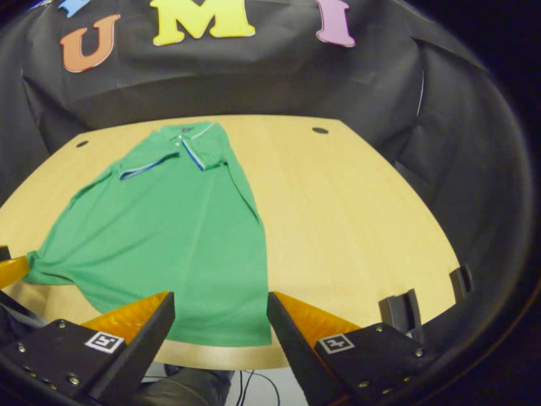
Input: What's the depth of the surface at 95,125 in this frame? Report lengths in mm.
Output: 576 mm
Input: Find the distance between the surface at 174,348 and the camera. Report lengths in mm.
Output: 148 mm
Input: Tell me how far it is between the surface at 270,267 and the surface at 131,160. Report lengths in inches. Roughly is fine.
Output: 16 in
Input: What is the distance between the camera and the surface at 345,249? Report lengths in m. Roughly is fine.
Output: 0.28 m
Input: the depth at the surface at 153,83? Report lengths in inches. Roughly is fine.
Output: 21 in
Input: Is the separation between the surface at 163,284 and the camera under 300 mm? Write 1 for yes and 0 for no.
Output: 1
